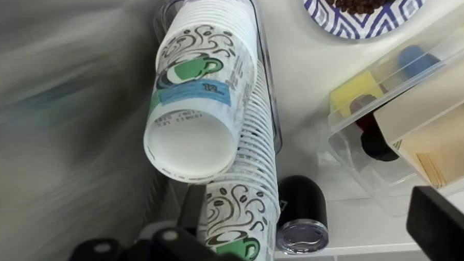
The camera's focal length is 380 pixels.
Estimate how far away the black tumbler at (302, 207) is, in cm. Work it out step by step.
Real size ≈ 12.7 cm
Opposite edges: (302, 176), (302, 254)
Apparent size = 254 − 176 = 78 px
Depth = focal length × real size ÷ apparent size = 380 × 12.7 ÷ 78 = 61.9 cm
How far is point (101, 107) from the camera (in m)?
0.292
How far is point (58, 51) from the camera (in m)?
0.249
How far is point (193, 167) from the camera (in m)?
0.254
